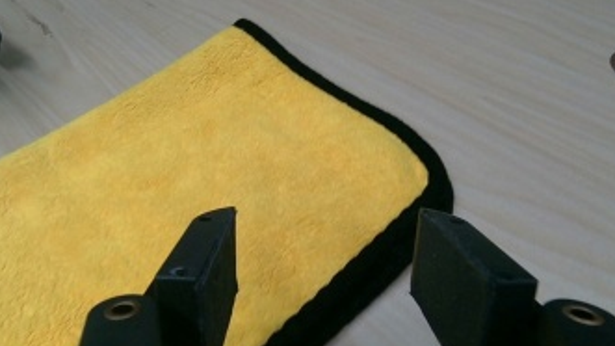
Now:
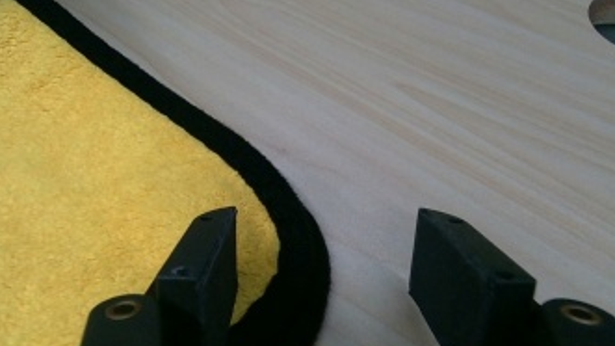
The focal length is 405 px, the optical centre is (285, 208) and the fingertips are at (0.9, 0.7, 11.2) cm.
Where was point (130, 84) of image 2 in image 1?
[319, 85]
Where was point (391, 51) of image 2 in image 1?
[477, 77]
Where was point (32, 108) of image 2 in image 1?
[253, 96]
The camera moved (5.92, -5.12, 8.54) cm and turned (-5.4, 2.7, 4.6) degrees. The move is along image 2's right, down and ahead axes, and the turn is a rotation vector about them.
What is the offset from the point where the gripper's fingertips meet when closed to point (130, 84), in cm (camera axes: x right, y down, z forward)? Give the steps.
Match in image 1: (319, 85)
Lens distortion: small
Without the rotation = (319, 85) rotated by (5.4, -2.7, -4.6) degrees = (289, 41)
Shift in x = 289 − 130 = 159 px
Pixels from centre = 289 − 285 = 4 px
Depth = (focal length × move right − pixels from centre × move ahead) ÷ shift = (405 × 5.92 − 4 × 8.54) ÷ 159 = (2397.6 − 34.16) ÷ 159 = 2363.44 ÷ 159 = 14.9 cm
Right of the camera = (x − centre x) × depth ÷ focal length = (130 − 285) × 14.9 ÷ 405 = -5.7 cm
Down from the camera = (y − centre y) × depth ÷ focal length = (84 − 208) × 14.9 ÷ 405 = -4.6 cm
Offset = (right, down, depth) − fingertips = (-5.7, -4.6, 14.9) − (0.9, 0.7, 11.2) = (-6.6, -5.3, 3.7) cm
Would closing now pinch that exact spot? no
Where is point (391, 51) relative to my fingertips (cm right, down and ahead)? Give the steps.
Match in image 1: (477, 77)
Lens distortion: small
Without the rotation = (477, 77) rotated by (5.4, -2.7, -4.6) degrees = (448, 22)
Shift in x = 448 − 391 = 57 px
Pixels from centre = 448 − 285 = 163 px
Depth = (focal length × move right − pixels from centre × move ahead) ÷ shift = (405 × 5.92 − 163 × 8.54) ÷ 57 = (2397.6 − 1392.02) ÷ 57 = 1005.58 ÷ 57 = 17.6 cm
Right of the camera = (x − centre x) × depth ÷ focal length = (391 − 285) × 17.6 ÷ 405 = 4.6 cm
Down from the camera = (y − centre y) × depth ÷ focal length = (51 − 208) × 17.6 ÷ 405 = -6.8 cm
Offset = (right, down, depth) − fingertips = (4.6, -6.8, 17.6) − (0.9, 0.7, 11.2) = (3.7, -7.5, 6.4) cm
Would closing now pinch that exact spot? no
